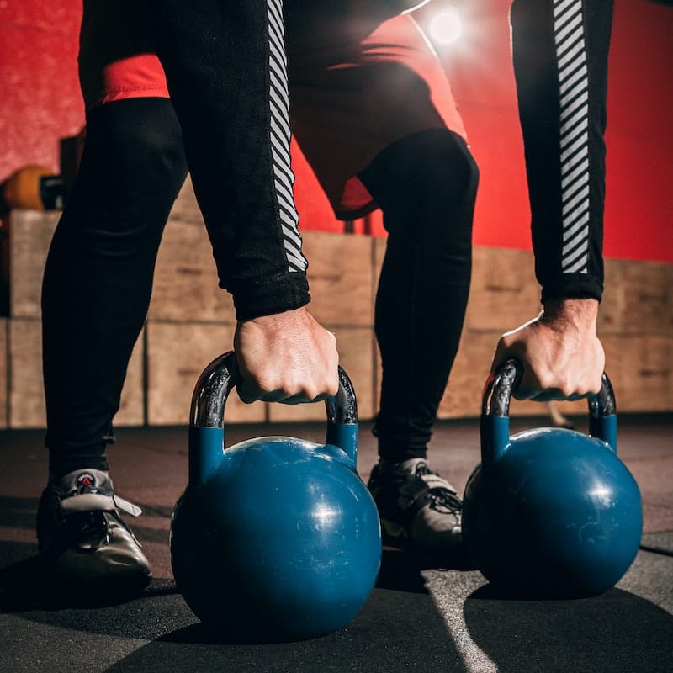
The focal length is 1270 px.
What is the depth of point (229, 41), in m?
1.259
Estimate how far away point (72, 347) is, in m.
1.514
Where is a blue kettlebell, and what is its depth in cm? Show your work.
Position in the image: (273, 523)
Endpoints: (233, 354), (294, 639)
Size in the image = √((294 - 233)² + (639 - 354)²) = 291 px
True size ≈ 28.3 cm
Depth = focal length · true size / size in the image = 1270 · 28.3 / 291 = 123.5 cm
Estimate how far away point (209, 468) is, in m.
1.254
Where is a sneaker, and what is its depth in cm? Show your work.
Position in the image: (90, 534)
Endpoints: (55, 480), (129, 590)
Size in the image = √((129 - 55)² + (590 - 480)²) = 133 px
True size ≈ 15.2 cm
Depth = focal length · true size / size in the image = 1270 · 15.2 / 133 = 145.1 cm
